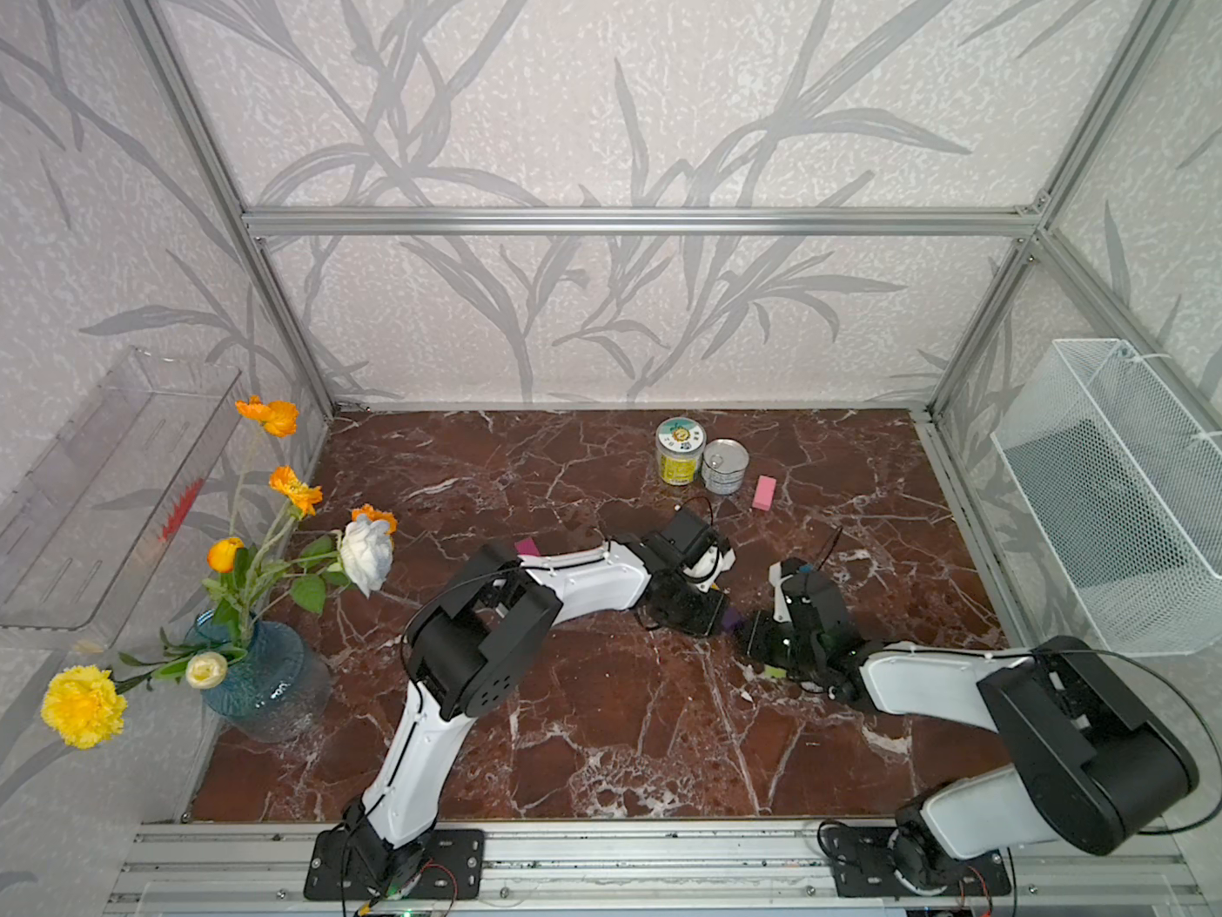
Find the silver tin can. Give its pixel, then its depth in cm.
(725, 459), 107.9 cm
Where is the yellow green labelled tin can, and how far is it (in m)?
(679, 439), 1.069 m
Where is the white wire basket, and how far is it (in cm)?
(1084, 444), 93.4 cm
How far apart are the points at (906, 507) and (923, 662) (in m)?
0.555
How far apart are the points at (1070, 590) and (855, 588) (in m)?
0.285
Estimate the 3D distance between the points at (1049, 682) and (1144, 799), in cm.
9.3
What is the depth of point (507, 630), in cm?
53.8
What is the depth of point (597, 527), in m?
1.063
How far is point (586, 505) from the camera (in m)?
1.091
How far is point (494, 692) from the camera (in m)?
0.548
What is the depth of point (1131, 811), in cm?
43.2
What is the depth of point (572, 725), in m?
0.857
